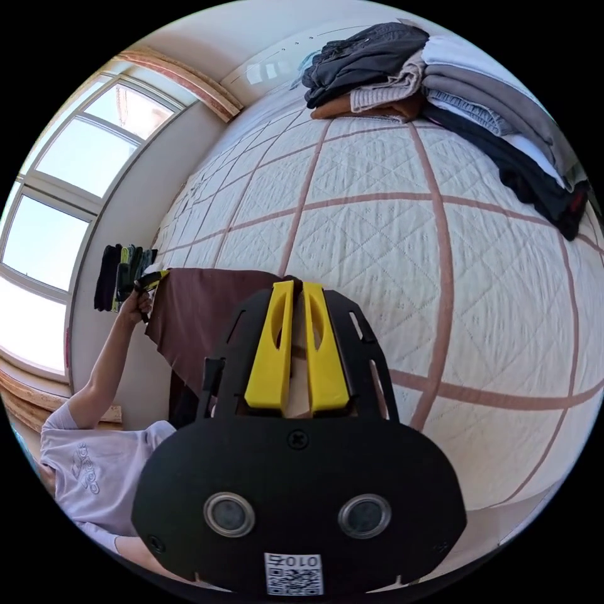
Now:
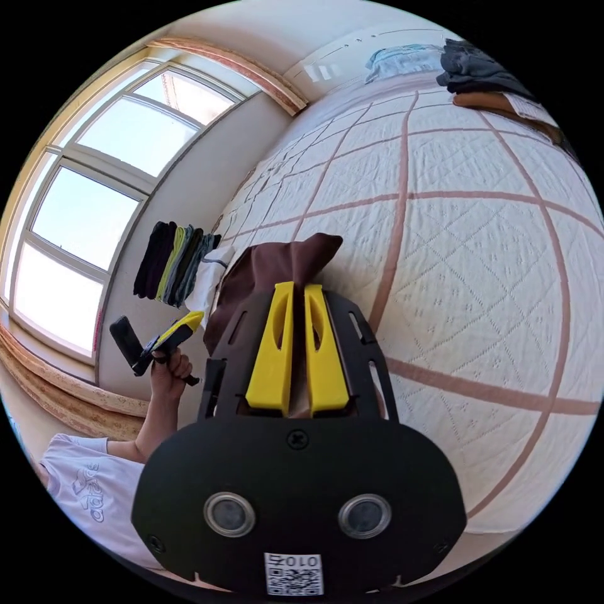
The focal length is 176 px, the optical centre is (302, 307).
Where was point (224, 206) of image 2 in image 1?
[161, 221]
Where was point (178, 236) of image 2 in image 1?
[124, 255]
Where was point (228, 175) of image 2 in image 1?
[164, 190]
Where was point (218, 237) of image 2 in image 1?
[155, 251]
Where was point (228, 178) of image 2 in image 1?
[164, 193]
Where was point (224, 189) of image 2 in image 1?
[161, 204]
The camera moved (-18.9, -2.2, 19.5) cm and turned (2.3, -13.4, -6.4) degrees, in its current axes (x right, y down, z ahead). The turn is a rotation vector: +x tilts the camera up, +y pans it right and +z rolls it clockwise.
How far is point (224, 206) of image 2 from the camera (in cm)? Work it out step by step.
Same point in image 1: (161, 221)
Lens distortion: too large to triangulate
Depth ≈ 104.7 cm
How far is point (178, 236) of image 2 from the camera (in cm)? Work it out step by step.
Same point in image 1: (124, 255)
Lens distortion: too large to triangulate
Depth ≈ 63.4 cm
